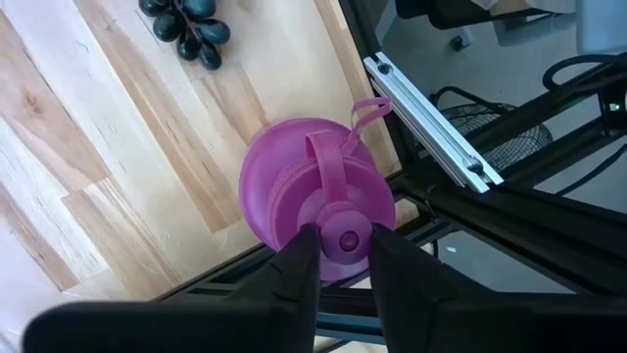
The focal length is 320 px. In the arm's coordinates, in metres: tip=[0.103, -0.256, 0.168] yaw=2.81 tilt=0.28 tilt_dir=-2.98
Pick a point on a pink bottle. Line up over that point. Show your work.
Pink bottle: pixel (315, 196)
Where the gripper would land: (345, 234)
Error right in the picture ≈ -0.008 m
Error up in the picture ≈ 0.012 m
Picture right, in the arm's axes = (cos(yaw), sin(yaw)) = (cos(2.81), sin(2.81)) = (-0.946, 0.326)
Picture up, in the arm's axes = (-sin(yaw), cos(yaw)) = (-0.326, -0.946)
Move = error right * picture right + error up * picture up = -0.008 * (-0.946, 0.326) + 0.012 * (-0.326, -0.946) = (0.004, -0.014) m
New position = tip + move = (0.103, -0.256) + (0.004, -0.014) = (0.107, -0.270) m
Distance to move = sqrt(0.004^2 + (-0.014)^2) = 0.015 m
Already lined up (within 0.02 m)? 0.015 < 0.02, so yes
